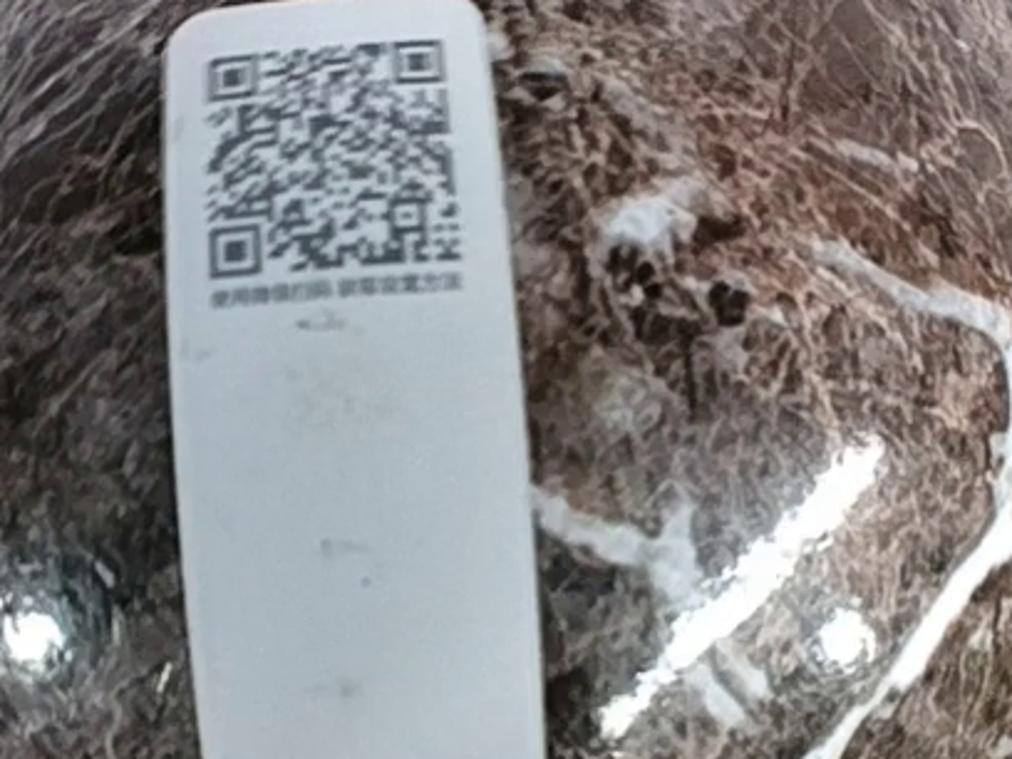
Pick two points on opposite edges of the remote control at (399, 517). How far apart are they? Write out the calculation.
Actual size ≈ 3.5 cm
Opposite edges: (179, 535), (530, 507)
Size in the image = √((530 - 179)² + (535 - 507)²) = 352 px
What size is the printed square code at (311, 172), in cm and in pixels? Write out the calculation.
Actual size ≈ 2.5 cm
Opposite edges: (205, 180), (453, 163)
Size in the image = √((453 - 205)² + (180 - 163)²) = 249 px
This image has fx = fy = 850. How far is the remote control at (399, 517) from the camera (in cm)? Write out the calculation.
Depth = focal length · actual size / size in the image = 850 · 3.5 / 352 = 8.5 cm
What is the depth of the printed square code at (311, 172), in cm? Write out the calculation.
Depth = focal length · actual size / size in the image = 850 · 2.5 / 249 = 8.5 cm
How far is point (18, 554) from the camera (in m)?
0.103
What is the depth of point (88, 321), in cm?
10.3
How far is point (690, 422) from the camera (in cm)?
10.3
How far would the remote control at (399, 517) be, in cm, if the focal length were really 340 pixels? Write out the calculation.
Depth = focal length · actual size / size in the image = 340 · 3.5 / 352 = 3.4 cm
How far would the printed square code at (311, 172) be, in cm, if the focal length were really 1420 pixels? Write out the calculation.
Depth = focal length · actual size / size in the image = 1420 · 2.5 / 249 = 14.3 cm
